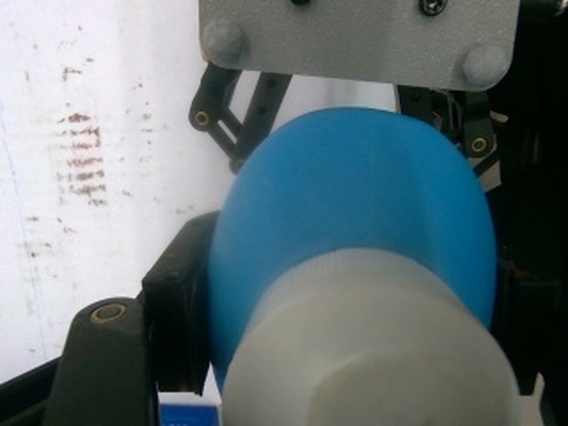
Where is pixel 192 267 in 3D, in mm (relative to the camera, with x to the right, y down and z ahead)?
(-20, 12, 83)

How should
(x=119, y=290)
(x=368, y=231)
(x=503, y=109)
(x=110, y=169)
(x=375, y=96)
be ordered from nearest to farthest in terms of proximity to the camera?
(x=368, y=231) → (x=375, y=96) → (x=110, y=169) → (x=119, y=290) → (x=503, y=109)

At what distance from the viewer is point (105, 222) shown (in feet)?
1.006

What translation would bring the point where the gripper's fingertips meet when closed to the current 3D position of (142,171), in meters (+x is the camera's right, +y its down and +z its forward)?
(-0.121, -0.039, 0.183)

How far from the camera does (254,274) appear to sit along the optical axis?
0.078 m

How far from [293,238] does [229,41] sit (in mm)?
67

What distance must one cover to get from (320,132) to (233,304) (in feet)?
0.135

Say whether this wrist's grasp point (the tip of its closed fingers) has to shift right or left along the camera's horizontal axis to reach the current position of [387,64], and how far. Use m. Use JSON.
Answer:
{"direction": "right", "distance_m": 0.018}

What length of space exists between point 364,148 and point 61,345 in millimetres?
353

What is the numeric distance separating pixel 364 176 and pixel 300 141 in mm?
16

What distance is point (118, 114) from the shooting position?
0.937 feet

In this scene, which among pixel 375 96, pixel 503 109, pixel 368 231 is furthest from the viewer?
pixel 503 109

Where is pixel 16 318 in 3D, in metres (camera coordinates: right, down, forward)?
(-0.229, 0.091, 0.332)

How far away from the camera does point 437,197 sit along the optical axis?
0.080 meters

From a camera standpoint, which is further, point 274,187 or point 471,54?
point 471,54

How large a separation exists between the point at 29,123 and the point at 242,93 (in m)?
0.163

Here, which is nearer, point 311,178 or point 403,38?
point 311,178

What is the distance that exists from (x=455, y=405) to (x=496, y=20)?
104 mm

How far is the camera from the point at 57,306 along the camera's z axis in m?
0.326

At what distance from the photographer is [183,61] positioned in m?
0.275

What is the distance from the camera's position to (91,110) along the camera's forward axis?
286mm

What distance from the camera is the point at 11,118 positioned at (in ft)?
0.950

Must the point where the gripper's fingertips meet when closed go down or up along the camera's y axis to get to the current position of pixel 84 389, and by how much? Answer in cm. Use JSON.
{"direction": "down", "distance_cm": 1.9}

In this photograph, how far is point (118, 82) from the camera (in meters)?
0.280

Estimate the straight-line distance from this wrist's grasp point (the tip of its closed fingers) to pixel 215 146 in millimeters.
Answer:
196

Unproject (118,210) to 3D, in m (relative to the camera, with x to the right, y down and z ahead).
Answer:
(-0.130, -0.002, 0.304)

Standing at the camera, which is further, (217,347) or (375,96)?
(375,96)
